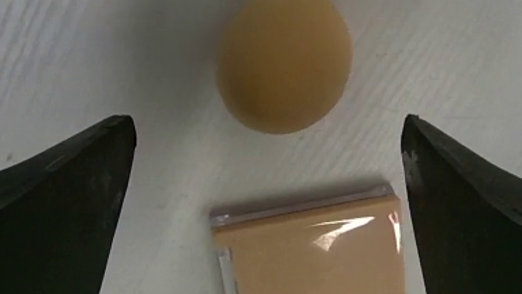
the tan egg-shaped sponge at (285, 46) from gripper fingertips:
1.0 inches
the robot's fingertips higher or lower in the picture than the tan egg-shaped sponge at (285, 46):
lower
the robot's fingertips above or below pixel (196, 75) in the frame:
below
